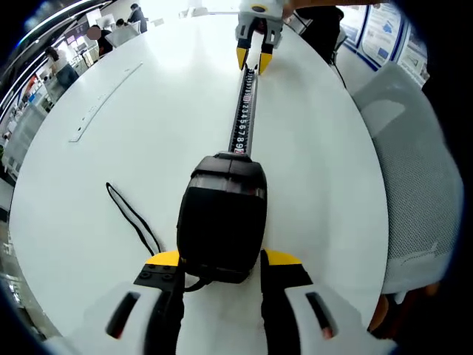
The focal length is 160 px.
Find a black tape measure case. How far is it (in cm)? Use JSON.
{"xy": [224, 205], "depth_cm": 6.9}
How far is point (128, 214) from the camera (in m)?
0.15
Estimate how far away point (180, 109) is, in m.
0.21
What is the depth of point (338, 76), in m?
0.31
